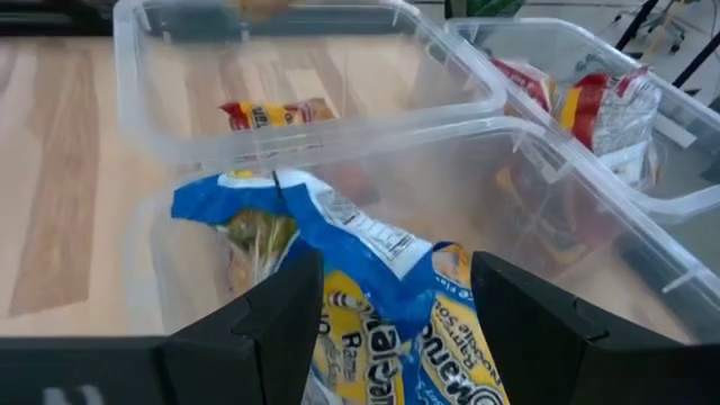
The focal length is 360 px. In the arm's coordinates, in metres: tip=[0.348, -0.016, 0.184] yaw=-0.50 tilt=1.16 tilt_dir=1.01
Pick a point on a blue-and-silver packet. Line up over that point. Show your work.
Blue-and-silver packet: at (360, 259)
Spot straight below the gripper: (384, 308)
Offset right in the picture ≈ -0.009 m
Offset up in the picture ≈ 0.016 m
Picture right, in the arm's axes = (cos(yaw), sin(yaw)) = (cos(-0.50), sin(-0.50)) = (0.878, -0.479)
Picture up, in the arm's axes = (-sin(yaw), cos(yaw)) = (0.479, 0.878)
Move = offset right × picture right + offset up × picture up = -0.009 × (0.878, -0.479) + 0.016 × (0.479, 0.878) = (0.000, 0.018) m
Target = tip + move = (0.348, -0.016) + (0.000, 0.018) = (0.348, 0.002) m
Length of the move = √(0.000² + 0.018²) = 0.018 m
Lined up to begin with (within 0.02 m)? 0.018 < 0.02, so yes
